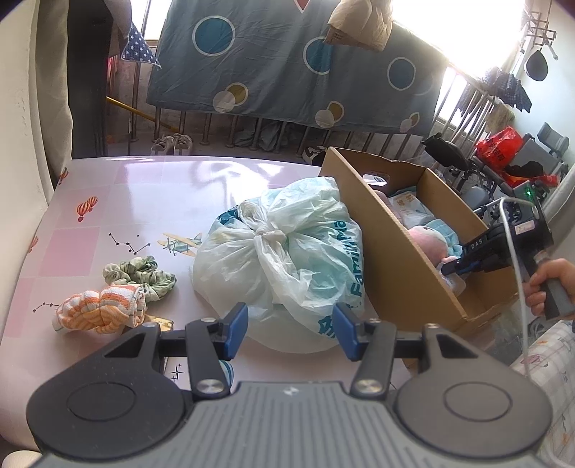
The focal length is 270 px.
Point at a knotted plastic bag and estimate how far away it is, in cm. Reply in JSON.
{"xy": [284, 252], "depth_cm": 30.1}
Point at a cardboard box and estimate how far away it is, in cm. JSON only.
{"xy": [406, 289], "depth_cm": 31.5}
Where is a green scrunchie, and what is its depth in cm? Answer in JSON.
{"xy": [140, 270], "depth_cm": 30.4}
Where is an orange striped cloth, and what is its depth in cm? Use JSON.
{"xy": [114, 307], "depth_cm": 21.3}
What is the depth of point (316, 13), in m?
1.002
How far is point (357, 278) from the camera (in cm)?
30.1
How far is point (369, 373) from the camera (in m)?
0.065
